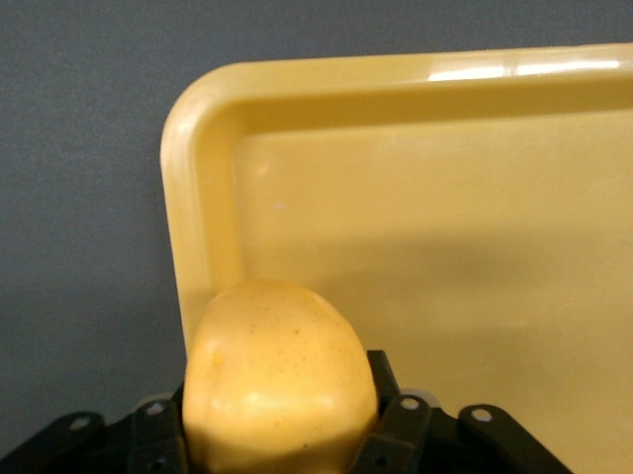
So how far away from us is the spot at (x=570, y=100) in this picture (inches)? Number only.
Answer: 6.9
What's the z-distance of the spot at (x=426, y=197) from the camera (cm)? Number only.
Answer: 19.0
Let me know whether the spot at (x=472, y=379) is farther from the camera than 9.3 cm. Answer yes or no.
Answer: Yes
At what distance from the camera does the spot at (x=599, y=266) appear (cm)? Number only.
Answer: 20.4
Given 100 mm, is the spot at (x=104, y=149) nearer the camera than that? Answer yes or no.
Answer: No
